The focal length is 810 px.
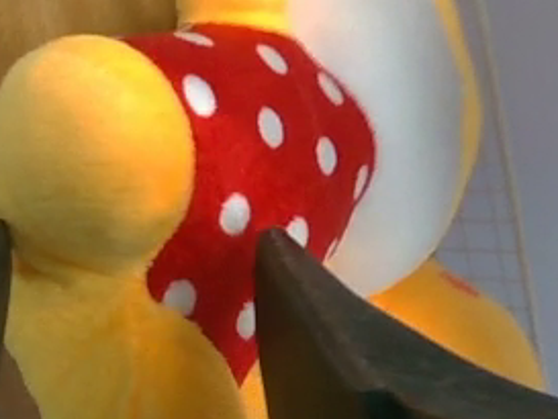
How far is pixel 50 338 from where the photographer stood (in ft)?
0.46

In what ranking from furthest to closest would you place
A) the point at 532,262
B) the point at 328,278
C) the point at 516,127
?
the point at 532,262, the point at 516,127, the point at 328,278

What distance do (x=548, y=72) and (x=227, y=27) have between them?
18.0 cm

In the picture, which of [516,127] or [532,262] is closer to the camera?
[516,127]

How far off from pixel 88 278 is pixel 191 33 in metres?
0.06

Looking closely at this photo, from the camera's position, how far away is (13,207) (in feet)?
0.45

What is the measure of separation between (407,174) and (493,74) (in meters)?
0.14

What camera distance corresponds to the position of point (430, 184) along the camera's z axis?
0.701 ft

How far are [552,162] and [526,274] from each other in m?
0.05

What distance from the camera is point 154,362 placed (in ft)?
0.46

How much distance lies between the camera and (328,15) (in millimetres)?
196

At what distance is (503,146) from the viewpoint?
33.7cm

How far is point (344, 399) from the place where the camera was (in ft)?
0.26

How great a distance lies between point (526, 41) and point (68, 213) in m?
0.23

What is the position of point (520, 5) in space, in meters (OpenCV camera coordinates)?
(0.089, -0.077, 0.311)

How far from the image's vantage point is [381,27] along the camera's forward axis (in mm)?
202

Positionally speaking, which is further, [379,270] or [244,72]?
[379,270]

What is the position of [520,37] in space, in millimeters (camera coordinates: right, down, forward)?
(90, -65, 316)

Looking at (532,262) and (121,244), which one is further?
(532,262)

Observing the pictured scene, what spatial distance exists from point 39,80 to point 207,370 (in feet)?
0.19

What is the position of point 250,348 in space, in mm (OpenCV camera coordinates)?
(-6, 28, 164)

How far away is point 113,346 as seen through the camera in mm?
141

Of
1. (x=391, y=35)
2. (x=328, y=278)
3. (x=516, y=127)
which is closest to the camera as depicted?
(x=328, y=278)
